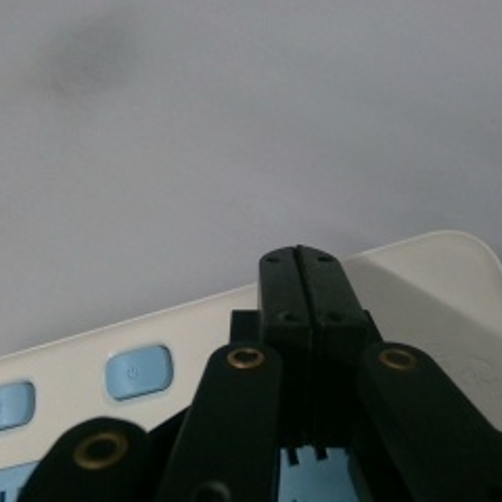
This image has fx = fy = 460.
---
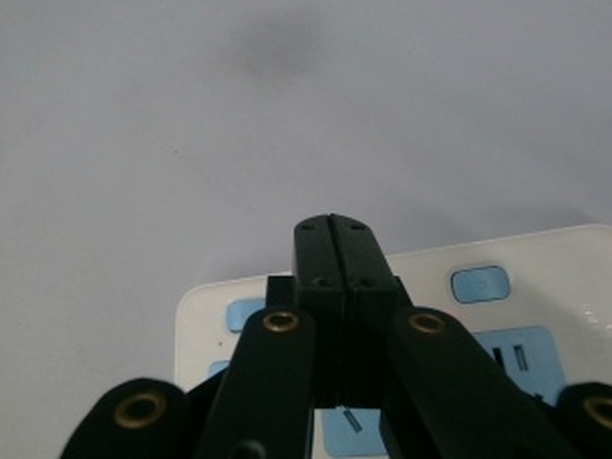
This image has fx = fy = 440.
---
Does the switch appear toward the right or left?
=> right
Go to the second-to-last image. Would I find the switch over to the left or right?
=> left
